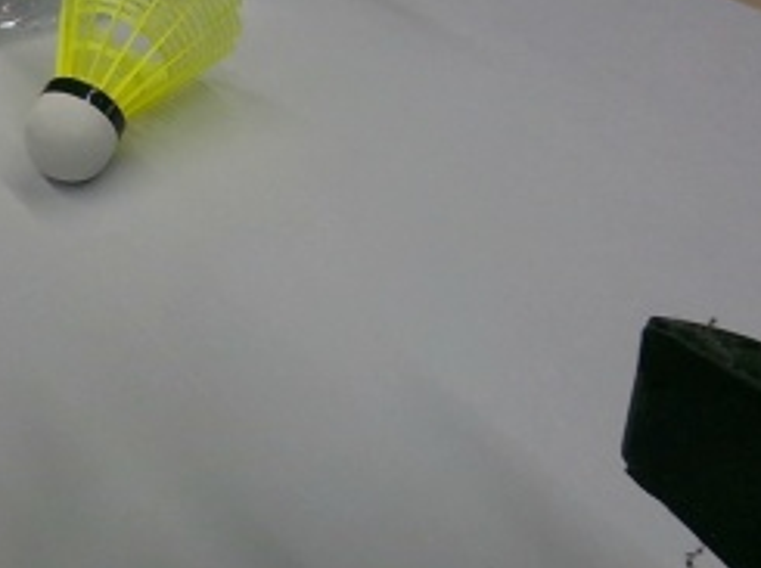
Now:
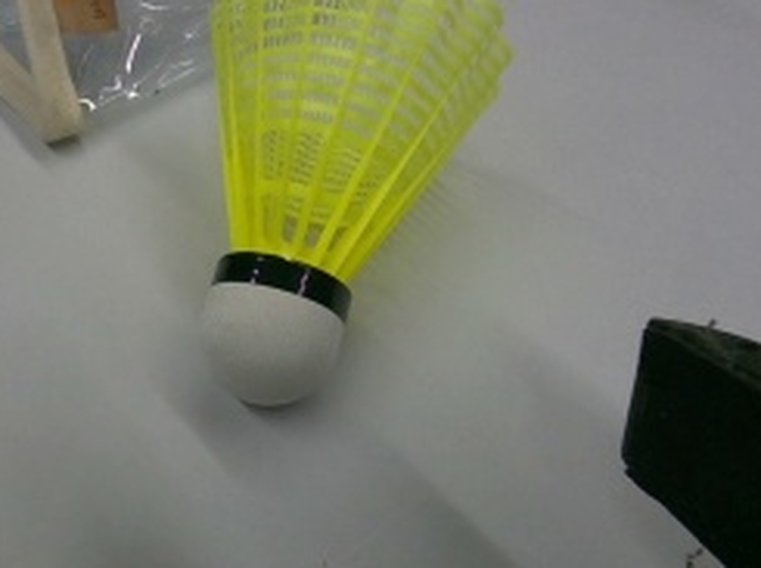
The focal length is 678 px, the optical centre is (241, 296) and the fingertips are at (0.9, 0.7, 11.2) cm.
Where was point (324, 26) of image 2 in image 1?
out of view
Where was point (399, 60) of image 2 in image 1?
out of view
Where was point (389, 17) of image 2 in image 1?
out of view
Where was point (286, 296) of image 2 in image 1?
[81, 102]
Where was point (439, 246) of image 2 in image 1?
[205, 125]
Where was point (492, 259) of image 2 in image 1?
[237, 134]
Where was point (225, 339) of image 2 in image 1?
[39, 125]
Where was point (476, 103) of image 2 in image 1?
[218, 22]
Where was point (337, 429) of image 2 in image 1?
[111, 204]
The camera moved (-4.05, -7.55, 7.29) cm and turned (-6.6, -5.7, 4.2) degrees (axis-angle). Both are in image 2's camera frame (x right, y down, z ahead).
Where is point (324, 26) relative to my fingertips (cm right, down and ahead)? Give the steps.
Match in image 1: out of view, so can't triangulate
Estimated depth: about 12.0 cm
Right of the camera = (x - centre x) * depth / focal length = (324 - 241) * 12.0 / 678 = 1.5 cm
Down from the camera = (y - centre y) * depth / focal length = (26 - 296) * 12.0 / 678 = -4.8 cm
Offset = (right, down, depth) - fingertips = (1.5, -4.8, 12.0) - (0.9, 0.7, 11.2) = (0.6, -5.5, 0.8) cm
Would closing now pinch that exact spot? no
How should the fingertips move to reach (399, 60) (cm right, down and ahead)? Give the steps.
Match in image 1: out of view, so can't triangulate
Estimated depth: about 11.9 cm
Right of the camera = (x - centre x) * depth / focal length = (399 - 241) * 11.9 / 678 = 2.8 cm
Down from the camera = (y - centre y) * depth / focal length = (60 - 296) * 11.9 / 678 = -4.1 cm
Offset = (right, down, depth) - fingertips = (2.8, -4.1, 11.9) - (0.9, 0.7, 11.2) = (1.9, -4.8, 0.7) cm
Would closing now pinch that exact spot? no
